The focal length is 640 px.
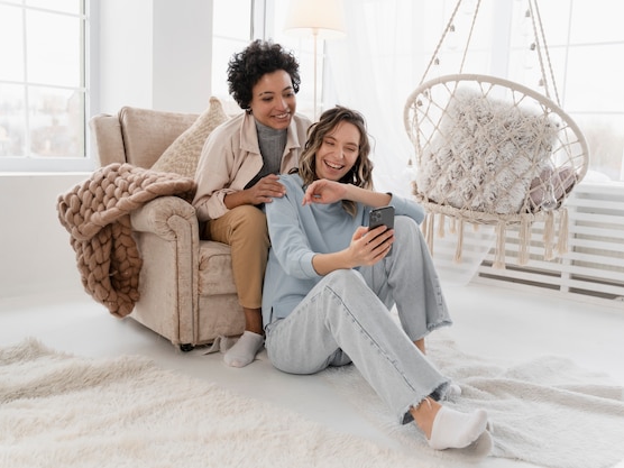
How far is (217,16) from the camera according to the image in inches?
153

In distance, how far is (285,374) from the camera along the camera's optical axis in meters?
1.97

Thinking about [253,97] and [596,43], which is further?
[596,43]

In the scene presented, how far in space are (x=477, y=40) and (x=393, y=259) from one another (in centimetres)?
203

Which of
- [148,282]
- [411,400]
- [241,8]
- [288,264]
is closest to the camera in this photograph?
[411,400]

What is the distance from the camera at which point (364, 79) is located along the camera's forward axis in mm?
3845

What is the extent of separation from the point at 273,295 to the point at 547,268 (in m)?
1.88

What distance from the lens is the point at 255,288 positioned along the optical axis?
208 cm

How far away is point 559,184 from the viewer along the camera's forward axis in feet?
8.69

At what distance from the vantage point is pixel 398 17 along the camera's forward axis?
368 cm

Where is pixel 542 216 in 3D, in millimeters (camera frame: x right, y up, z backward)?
(957, 75, -2651)

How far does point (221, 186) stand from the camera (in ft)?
7.26

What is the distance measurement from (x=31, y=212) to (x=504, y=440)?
232cm

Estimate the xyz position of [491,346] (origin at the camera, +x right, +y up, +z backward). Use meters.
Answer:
(0.66, -0.42, -2.37)

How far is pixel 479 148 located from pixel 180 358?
1407mm

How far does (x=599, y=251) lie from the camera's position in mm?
3166

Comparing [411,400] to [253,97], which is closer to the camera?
[411,400]

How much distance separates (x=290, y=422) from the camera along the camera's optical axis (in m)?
1.60

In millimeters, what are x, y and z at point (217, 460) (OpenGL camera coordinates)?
(-206, -494, -1407)

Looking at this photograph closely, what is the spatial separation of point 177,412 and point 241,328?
61 centimetres

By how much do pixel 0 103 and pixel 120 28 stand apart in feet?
2.33

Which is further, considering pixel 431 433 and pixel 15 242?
pixel 15 242

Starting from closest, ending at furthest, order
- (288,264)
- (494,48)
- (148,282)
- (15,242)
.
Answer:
(288,264)
(148,282)
(15,242)
(494,48)
